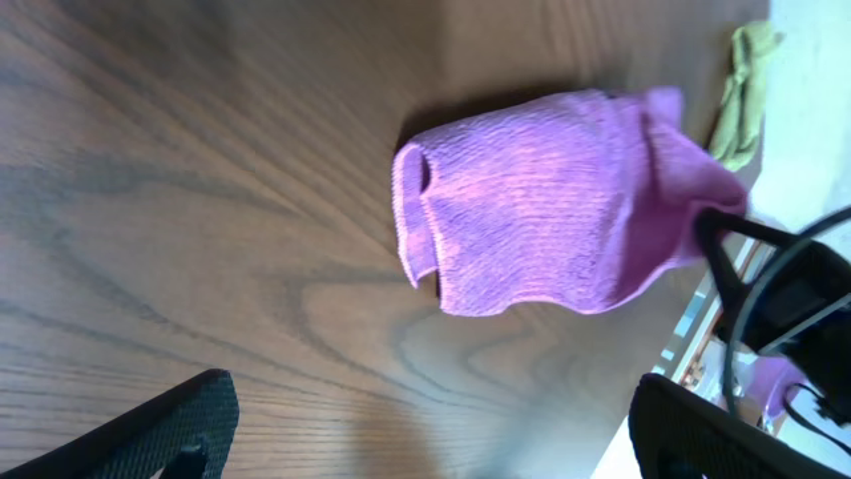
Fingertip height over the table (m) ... 0.138
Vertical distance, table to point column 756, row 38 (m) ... 0.024
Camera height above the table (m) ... 0.189
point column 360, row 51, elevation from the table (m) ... 0.000
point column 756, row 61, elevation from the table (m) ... 0.028
